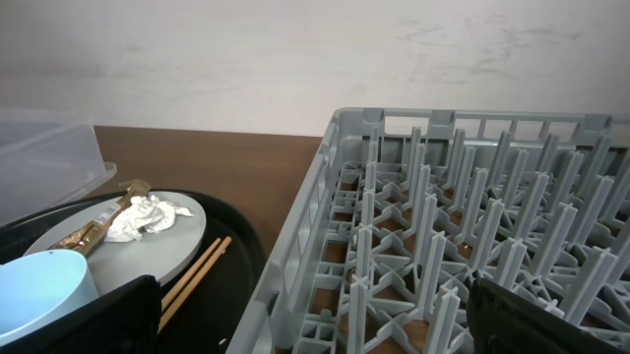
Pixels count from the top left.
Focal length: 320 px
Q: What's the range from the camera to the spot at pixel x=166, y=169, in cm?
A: Its depth is about 54.5 cm.
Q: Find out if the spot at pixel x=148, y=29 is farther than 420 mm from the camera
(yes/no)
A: Yes
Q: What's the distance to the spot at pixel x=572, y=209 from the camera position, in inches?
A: Roughly 9.9 in from the viewpoint.
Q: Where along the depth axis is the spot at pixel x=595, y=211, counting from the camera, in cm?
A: 30.3 cm, roughly.
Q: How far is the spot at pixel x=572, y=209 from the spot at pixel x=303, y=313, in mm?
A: I get 230 mm.
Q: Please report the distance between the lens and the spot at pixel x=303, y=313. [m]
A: Estimated at 0.260 m.
